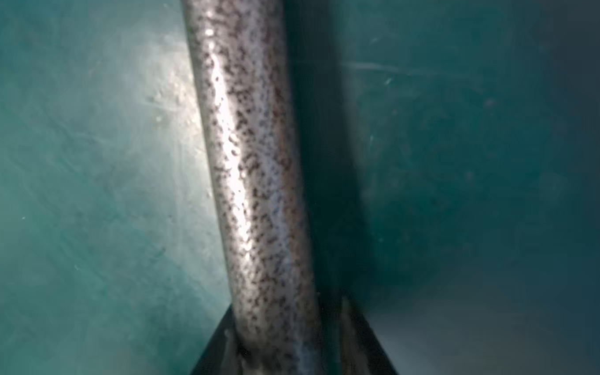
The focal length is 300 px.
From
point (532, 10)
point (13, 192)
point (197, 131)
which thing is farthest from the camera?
point (13, 192)

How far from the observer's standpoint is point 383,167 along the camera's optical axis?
84 millimetres

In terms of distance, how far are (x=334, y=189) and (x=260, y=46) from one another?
4.3cm

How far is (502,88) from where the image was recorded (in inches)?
2.87

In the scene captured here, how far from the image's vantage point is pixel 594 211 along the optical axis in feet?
0.253

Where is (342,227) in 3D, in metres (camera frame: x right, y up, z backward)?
(0.013, -0.011, -0.091)

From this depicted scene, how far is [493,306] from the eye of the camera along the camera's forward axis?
0.293ft

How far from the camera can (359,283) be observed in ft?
0.313

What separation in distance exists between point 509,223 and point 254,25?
0.080 m

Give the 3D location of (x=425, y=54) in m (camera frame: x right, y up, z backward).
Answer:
(0.031, 0.031, -0.074)

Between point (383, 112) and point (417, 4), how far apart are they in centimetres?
2.5

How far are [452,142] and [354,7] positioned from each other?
41 mm

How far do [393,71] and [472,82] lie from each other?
0.062ft

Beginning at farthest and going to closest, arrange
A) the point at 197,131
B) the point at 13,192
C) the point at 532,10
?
the point at 13,192 → the point at 197,131 → the point at 532,10

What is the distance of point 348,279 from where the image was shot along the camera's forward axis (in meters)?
0.096

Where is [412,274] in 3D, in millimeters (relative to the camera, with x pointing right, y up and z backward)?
(33, -23, -91)

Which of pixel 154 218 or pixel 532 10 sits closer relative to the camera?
pixel 532 10

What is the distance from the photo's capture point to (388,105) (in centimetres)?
7.9

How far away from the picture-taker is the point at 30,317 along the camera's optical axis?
0.132 metres

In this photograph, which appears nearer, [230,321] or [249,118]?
[249,118]

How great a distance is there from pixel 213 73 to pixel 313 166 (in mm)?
37

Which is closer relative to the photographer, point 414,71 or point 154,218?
point 414,71

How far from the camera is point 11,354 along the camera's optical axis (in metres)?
0.142
